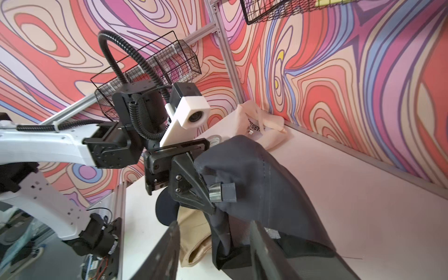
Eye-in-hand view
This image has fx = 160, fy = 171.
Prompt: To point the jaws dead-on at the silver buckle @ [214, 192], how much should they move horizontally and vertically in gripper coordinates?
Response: You'd move 4 mm left and 25 mm down.

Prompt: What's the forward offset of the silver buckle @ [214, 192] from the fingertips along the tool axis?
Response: 55 mm.

